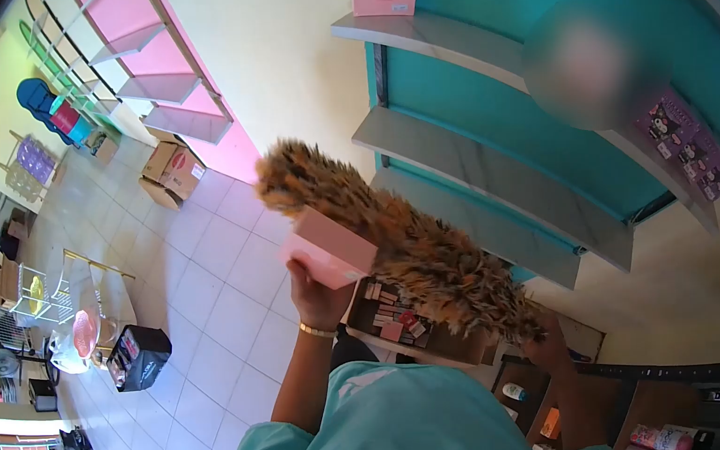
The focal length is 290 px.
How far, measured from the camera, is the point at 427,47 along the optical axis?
0.273 metres

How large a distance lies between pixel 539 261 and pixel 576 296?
1.540 ft

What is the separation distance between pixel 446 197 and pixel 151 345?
1.587m

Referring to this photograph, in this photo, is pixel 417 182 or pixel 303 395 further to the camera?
pixel 417 182

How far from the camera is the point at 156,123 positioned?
101.2 centimetres

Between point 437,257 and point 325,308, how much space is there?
0.138 m

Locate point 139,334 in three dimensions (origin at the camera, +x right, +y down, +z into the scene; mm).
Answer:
(-1149, 521, 1077)

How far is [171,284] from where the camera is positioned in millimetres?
1397

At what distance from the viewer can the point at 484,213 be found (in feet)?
2.225

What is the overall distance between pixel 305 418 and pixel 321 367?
0.269 feet

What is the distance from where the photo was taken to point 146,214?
1567 millimetres

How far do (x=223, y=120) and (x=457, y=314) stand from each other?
975 mm

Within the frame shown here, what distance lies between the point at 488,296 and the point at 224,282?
137.4 cm

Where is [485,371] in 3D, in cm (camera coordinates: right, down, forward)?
(49.5, 57.4, 95.4)

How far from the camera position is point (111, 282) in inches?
51.82

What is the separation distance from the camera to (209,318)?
4.252 feet

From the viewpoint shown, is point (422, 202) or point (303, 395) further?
point (422, 202)

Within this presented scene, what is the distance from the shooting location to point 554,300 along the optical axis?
0.961m

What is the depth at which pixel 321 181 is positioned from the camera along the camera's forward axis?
0.323m

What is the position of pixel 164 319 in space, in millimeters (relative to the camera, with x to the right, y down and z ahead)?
(-1140, 507, 1311)
